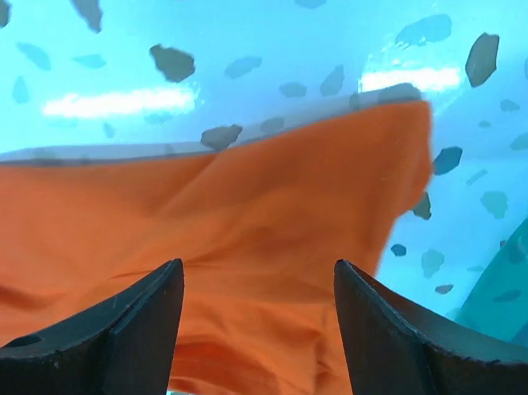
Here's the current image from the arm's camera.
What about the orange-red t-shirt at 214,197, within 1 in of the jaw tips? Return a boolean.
false
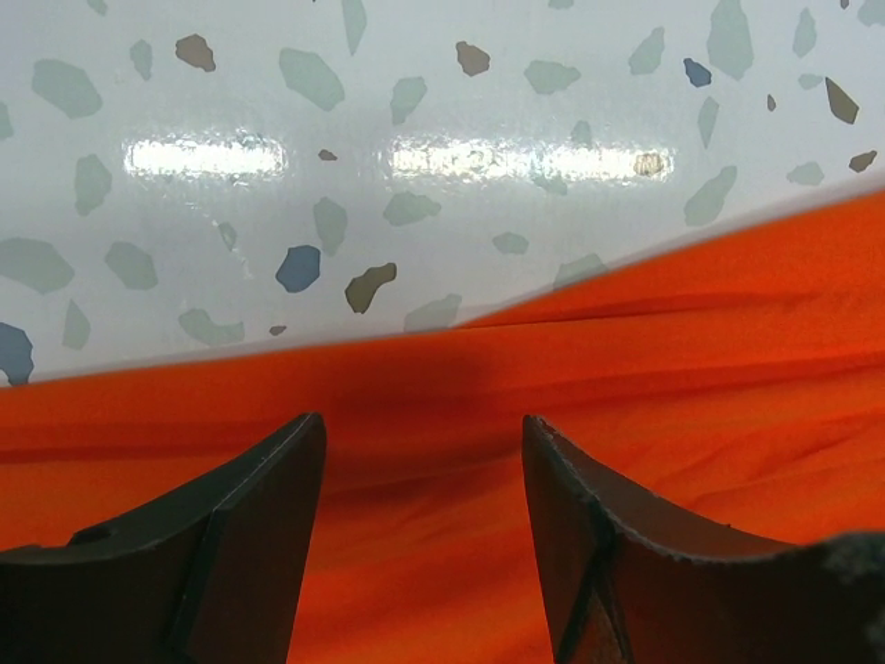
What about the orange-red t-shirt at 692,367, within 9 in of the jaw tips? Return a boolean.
true
